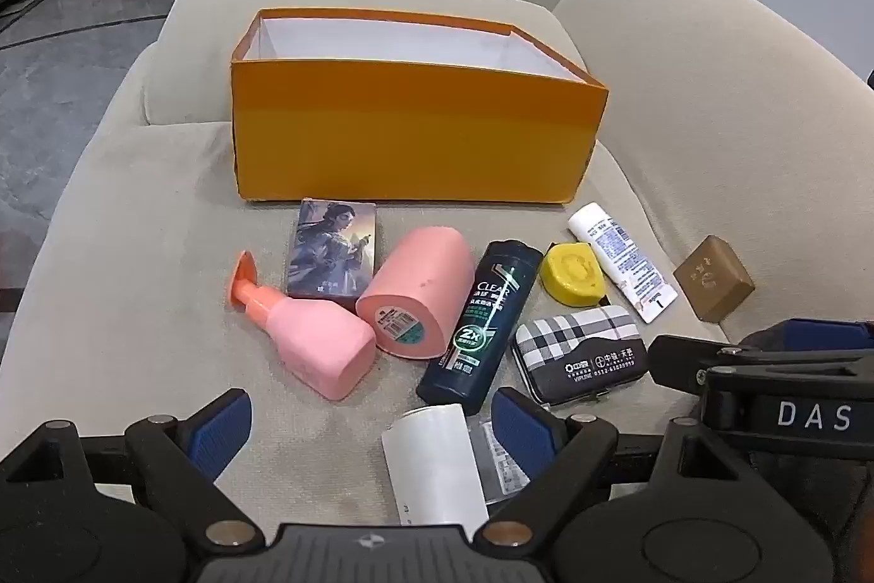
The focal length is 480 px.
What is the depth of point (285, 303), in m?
0.270
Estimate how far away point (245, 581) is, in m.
0.050
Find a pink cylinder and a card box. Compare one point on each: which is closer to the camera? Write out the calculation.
Pink cylinder: pixel (412, 298), depth ~ 24.8 cm
Card box: pixel (334, 250), depth ~ 30.8 cm
Compare the depths: 24.8 < 30.8
Closer to the camera: pink cylinder
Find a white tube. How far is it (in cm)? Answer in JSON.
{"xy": [622, 263], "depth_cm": 34.1}
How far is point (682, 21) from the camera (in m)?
0.424
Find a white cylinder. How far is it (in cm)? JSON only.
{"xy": [435, 461], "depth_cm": 20.7}
